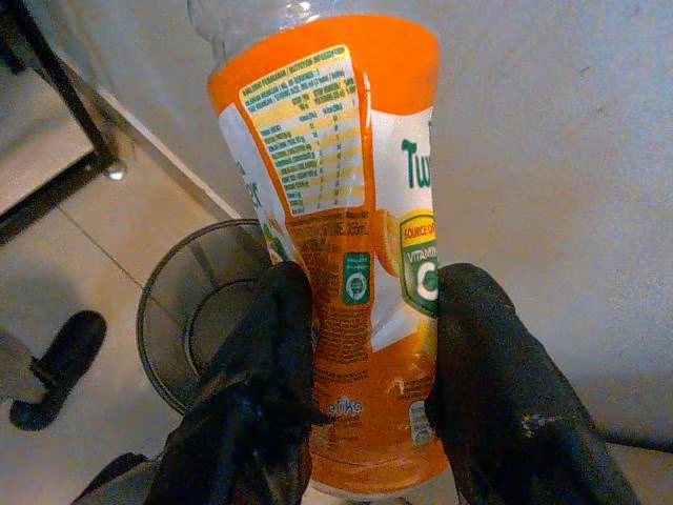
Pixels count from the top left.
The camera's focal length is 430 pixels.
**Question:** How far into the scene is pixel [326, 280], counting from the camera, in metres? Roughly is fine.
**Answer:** 0.08

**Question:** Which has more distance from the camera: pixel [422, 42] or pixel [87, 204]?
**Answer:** pixel [87, 204]

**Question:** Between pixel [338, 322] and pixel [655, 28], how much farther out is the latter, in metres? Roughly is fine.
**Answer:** 0.08

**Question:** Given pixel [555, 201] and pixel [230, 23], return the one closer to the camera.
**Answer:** pixel [230, 23]

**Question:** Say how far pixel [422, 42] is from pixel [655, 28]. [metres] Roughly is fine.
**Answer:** 0.14

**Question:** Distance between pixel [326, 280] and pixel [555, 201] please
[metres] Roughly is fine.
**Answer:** 0.21

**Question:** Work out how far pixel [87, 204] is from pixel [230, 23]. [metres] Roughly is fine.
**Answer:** 0.81

